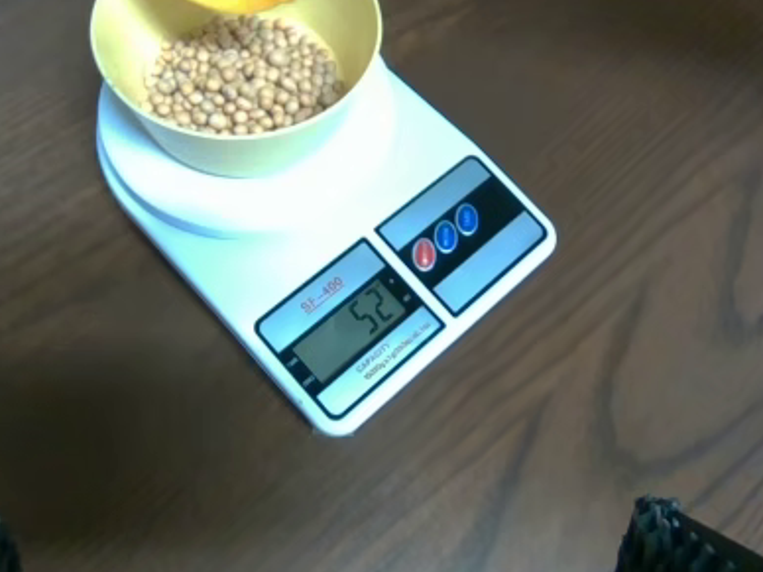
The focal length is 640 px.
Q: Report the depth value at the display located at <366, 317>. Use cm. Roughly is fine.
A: 28 cm
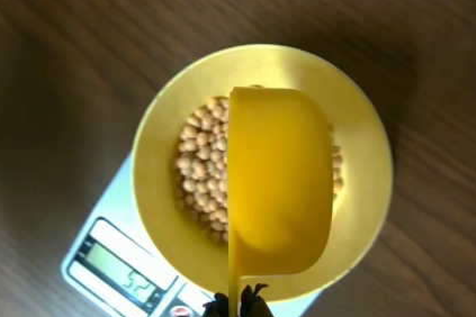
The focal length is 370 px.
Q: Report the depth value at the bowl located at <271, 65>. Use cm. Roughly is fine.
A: 17 cm
